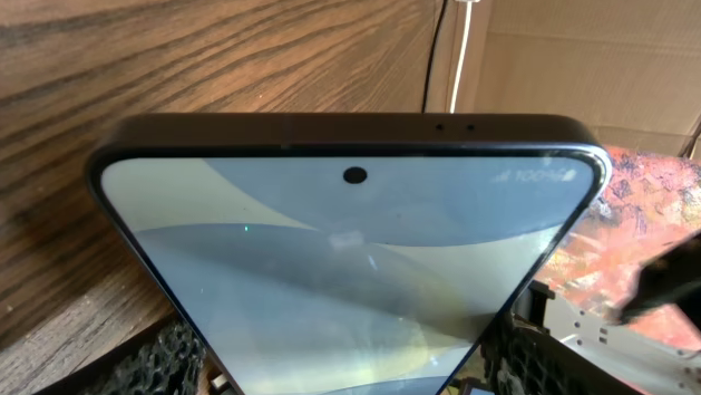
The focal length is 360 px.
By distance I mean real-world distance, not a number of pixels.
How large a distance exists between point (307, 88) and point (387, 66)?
10.9 cm

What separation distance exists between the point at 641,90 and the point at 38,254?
937mm

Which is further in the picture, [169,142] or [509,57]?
[509,57]

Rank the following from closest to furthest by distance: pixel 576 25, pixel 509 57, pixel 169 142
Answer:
pixel 169 142
pixel 576 25
pixel 509 57

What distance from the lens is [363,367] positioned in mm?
104

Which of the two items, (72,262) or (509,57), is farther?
(509,57)

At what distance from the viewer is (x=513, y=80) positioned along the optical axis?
0.803 meters

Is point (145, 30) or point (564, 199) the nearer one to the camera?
point (564, 199)

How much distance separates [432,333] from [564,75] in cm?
83.9

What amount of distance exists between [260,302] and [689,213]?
3.642ft

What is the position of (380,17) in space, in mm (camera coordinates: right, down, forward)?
(19, -112, 225)

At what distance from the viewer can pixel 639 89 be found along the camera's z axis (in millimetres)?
714

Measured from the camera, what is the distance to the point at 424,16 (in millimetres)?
312

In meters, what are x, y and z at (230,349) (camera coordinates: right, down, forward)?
(-0.031, 0.039, 0.093)

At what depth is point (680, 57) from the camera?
66.1 centimetres

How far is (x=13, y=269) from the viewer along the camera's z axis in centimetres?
7.7

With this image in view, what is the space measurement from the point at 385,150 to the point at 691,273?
0.213m

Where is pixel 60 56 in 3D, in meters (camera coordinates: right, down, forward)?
(-0.061, -0.029, 0.075)

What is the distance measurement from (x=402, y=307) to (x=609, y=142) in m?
0.919

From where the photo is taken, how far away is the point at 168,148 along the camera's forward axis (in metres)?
0.054

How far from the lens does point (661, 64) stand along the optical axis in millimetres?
677

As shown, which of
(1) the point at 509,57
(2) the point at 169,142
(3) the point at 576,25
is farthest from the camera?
(1) the point at 509,57

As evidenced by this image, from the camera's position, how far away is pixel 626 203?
87.8cm
